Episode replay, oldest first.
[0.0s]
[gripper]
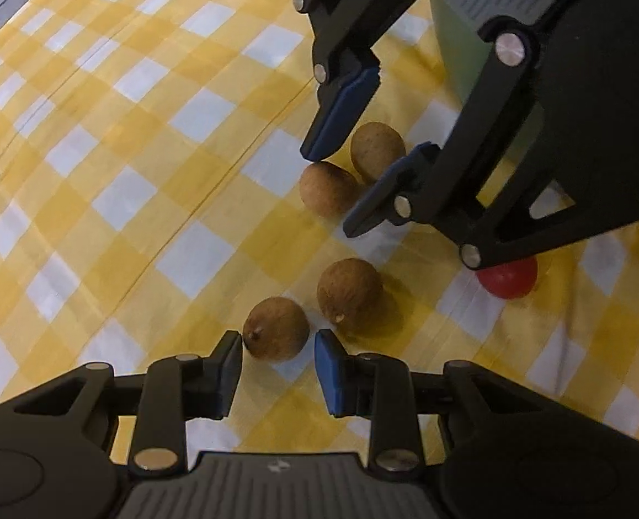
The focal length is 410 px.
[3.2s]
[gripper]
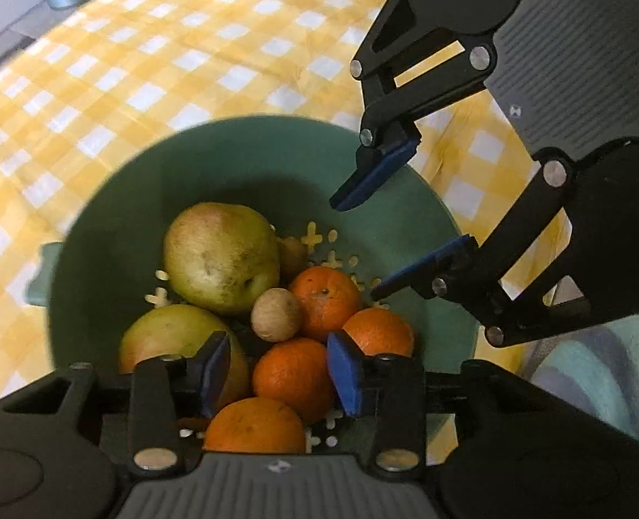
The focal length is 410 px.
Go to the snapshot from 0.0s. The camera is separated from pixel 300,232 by 0.186m.
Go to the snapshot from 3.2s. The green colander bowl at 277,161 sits 0.231m from the camera.
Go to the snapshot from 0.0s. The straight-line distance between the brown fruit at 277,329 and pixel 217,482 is 0.102m.
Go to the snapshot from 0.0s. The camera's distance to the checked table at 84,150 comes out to 0.205m.
